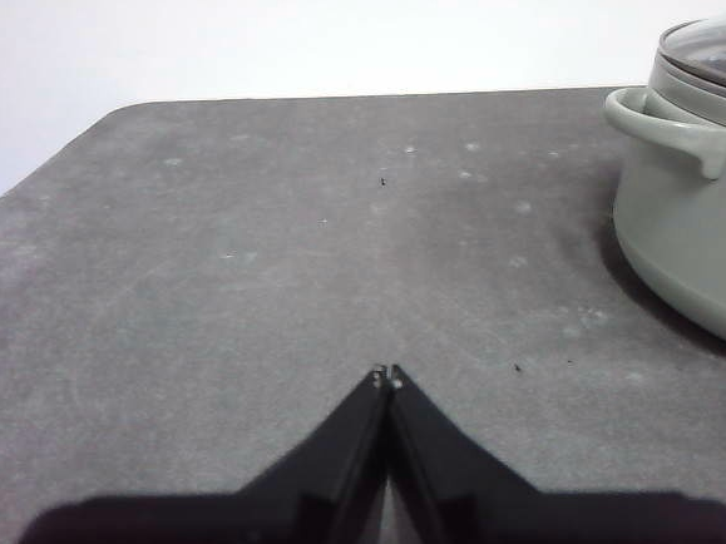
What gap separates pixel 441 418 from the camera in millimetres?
100

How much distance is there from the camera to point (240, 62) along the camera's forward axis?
739 millimetres

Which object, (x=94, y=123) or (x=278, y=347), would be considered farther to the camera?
(x=94, y=123)

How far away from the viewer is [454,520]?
0.210ft

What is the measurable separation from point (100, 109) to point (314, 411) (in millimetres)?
648

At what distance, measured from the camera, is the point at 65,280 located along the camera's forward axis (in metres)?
0.400

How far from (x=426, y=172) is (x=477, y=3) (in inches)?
12.08

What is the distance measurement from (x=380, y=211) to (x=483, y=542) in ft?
1.385

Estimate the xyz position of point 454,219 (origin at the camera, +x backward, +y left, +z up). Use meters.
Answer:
(-0.448, -0.073, 0.041)

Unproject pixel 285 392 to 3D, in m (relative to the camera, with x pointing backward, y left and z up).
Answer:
(-0.295, 0.040, -0.062)

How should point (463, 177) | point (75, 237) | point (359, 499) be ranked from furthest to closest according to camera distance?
point (463, 177) → point (75, 237) → point (359, 499)

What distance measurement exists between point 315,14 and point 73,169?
0.342 meters

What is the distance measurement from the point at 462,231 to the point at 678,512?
385 mm

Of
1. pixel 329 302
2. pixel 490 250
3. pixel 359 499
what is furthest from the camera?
pixel 490 250

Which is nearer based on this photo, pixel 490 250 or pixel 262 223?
pixel 490 250

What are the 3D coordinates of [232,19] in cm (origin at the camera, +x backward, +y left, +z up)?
(-71.3, 16.1, 31.3)

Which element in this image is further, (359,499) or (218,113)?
(218,113)

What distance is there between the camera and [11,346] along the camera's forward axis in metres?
0.340

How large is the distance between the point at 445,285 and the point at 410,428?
0.912ft

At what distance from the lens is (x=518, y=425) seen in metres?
0.268

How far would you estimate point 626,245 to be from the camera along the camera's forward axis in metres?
0.343

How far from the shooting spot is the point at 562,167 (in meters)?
0.524

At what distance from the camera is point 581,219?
1.433ft
